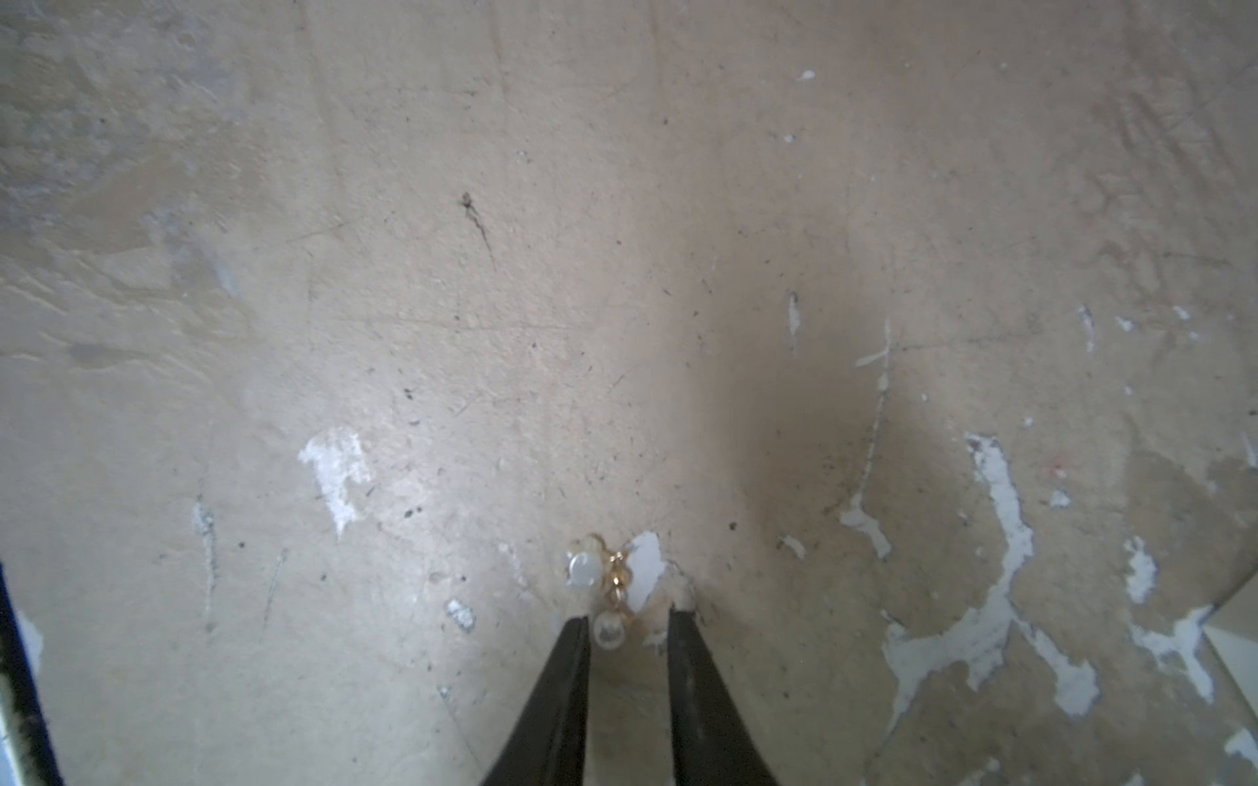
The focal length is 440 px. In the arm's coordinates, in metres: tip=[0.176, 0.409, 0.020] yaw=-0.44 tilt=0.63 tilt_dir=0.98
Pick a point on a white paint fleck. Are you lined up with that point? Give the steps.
White paint fleck: pixel (646, 565)
Spot straight below the gripper: (624, 627)
Offset right in the picture ≈ 0.006 m
Offset up in the picture ≈ 0.014 m
Picture right, in the arm's axes = (cos(yaw), sin(yaw)) = (cos(-0.44), sin(-0.44)) = (0.905, -0.426)
Picture up, in the arm's axes = (-sin(yaw), cos(yaw)) = (0.426, 0.905)
Move = offset right × picture right + offset up × picture up = 0.006 × (0.905, -0.426) + 0.014 × (0.426, 0.905) = (0.011, 0.010) m
New position = tip + move = (0.176, 0.409) + (0.011, 0.010) = (0.187, 0.419) m
Distance to move = √(0.011² + 0.010²) = 0.015 m
Lined up (within 0.02 m)? 0.015 < 0.02, so yes
